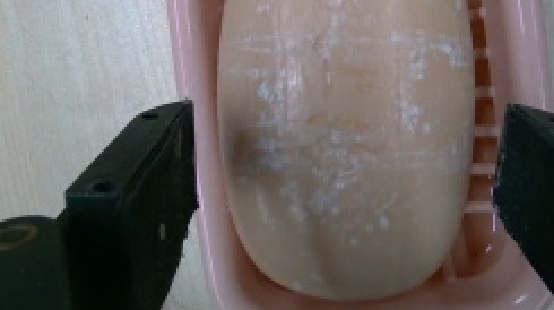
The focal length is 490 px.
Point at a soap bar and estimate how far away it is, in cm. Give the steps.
Pixel: (347, 80)
Endpoints: (218, 100), (473, 100)
Size in the image = 473 − 218 = 255 px
Real size ≈ 5.6 cm
Distance = focal length × real size / size in the image = 490 × 5.6 / 255 = 10.8 cm
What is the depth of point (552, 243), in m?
0.076
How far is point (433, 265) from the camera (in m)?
0.109
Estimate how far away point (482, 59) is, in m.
0.122
